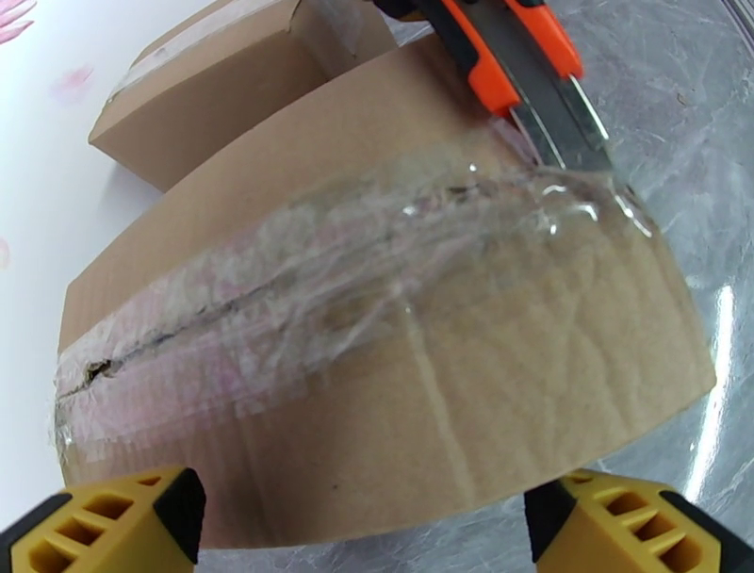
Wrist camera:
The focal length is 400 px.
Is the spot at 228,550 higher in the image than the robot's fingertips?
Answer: No.
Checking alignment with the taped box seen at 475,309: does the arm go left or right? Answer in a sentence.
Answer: Relative to the end effector, the taped box seen at 475,309 falls on the right.
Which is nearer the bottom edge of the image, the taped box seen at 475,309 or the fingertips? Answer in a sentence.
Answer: The fingertips are nearer the bottom of the image than the taped box seen at 475,309.
